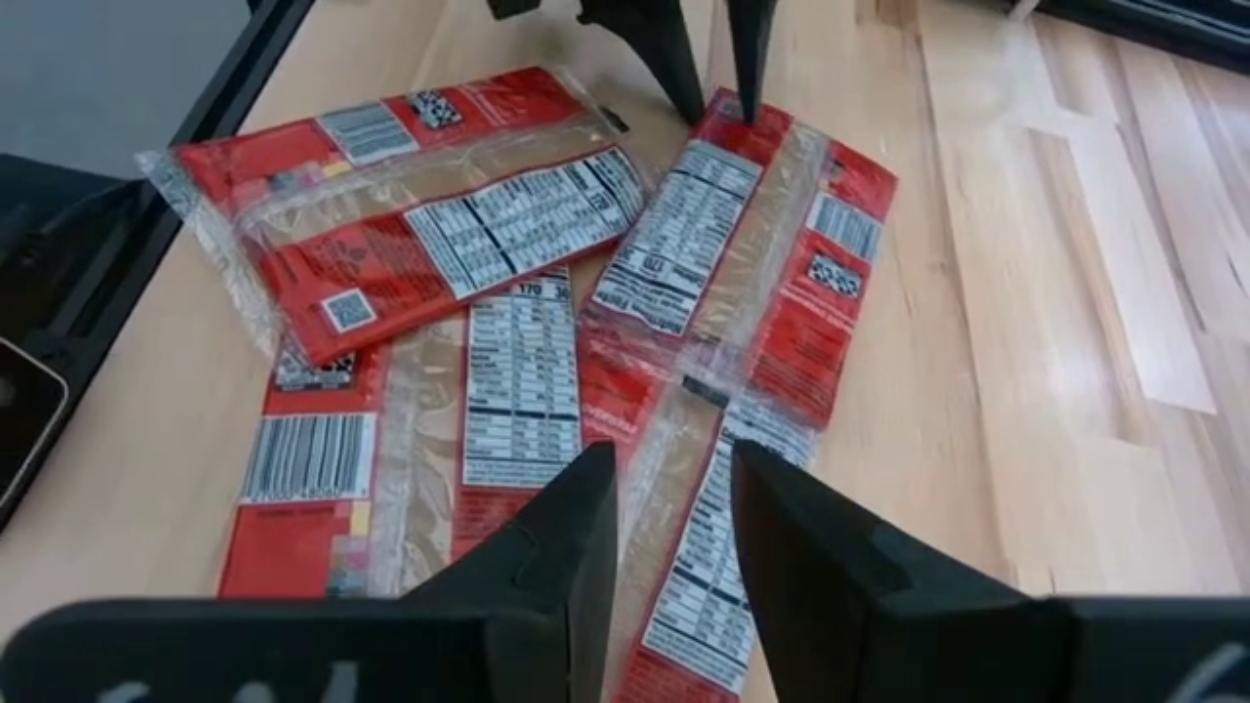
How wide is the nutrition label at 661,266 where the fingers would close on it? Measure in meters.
0.036 m wide.
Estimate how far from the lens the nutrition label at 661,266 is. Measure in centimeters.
25.3 cm from the camera.
